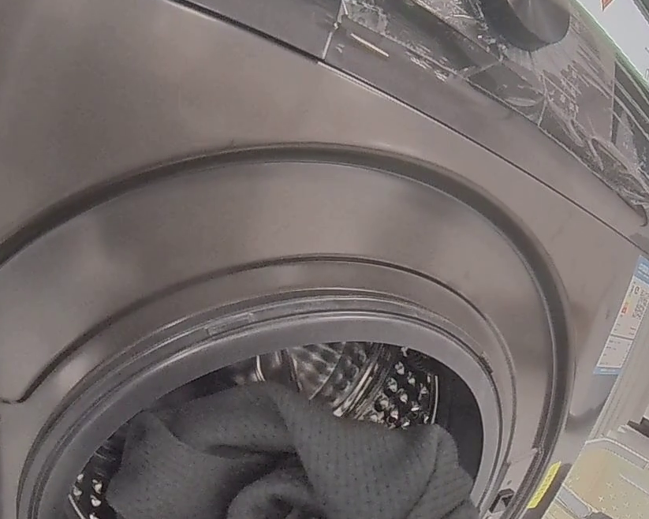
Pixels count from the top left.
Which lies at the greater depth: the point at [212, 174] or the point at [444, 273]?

The point at [444, 273]

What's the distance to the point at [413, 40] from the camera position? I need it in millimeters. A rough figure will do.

Approximately 156 millimeters

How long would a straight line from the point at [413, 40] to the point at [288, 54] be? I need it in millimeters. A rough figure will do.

Approximately 55 millimeters

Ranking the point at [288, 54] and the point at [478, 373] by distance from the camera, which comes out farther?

The point at [478, 373]

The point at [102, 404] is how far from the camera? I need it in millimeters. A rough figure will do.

Approximately 157 millimeters

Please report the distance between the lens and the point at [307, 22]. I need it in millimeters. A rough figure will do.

Approximately 141 millimeters

